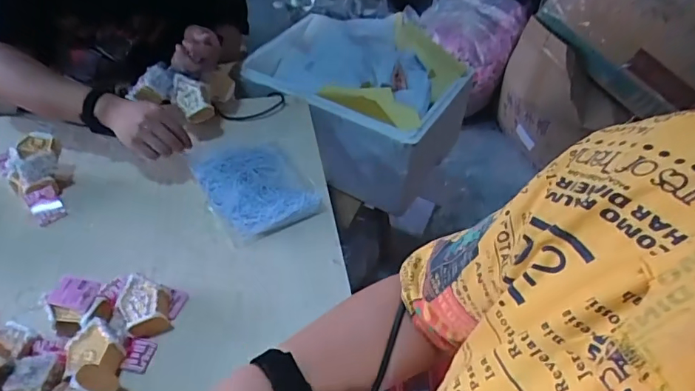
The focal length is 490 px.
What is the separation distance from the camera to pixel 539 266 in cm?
25.9

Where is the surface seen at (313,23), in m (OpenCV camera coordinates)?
(-0.090, -0.461, 1.315)

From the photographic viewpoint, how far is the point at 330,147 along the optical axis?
110.7 cm

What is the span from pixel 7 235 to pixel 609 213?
89.4 centimetres

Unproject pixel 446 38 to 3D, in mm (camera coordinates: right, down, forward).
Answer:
(403, -641, 2002)

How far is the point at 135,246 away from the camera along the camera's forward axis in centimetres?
80.0

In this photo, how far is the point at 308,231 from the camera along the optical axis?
0.830 metres

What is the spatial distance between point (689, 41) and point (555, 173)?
1.436 m

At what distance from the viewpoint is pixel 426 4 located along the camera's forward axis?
96.55 inches

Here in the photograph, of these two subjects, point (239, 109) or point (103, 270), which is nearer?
point (103, 270)

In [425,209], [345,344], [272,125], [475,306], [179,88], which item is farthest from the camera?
[425,209]

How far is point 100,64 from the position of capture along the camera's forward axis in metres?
1.059

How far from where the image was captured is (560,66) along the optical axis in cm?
159.8

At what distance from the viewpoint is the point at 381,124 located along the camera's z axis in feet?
3.478

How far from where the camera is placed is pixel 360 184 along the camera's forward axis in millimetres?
1172

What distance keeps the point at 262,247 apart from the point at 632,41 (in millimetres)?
1275

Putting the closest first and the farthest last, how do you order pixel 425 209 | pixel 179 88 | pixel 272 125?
pixel 179 88 → pixel 272 125 → pixel 425 209

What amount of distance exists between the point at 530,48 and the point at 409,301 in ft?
4.939

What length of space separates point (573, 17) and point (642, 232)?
4.987ft

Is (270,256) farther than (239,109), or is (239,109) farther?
(239,109)

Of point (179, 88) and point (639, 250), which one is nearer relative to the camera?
point (639, 250)

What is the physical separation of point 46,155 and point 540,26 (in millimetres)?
1444

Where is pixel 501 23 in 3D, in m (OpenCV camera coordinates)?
(0.640, -0.713, 2.036)
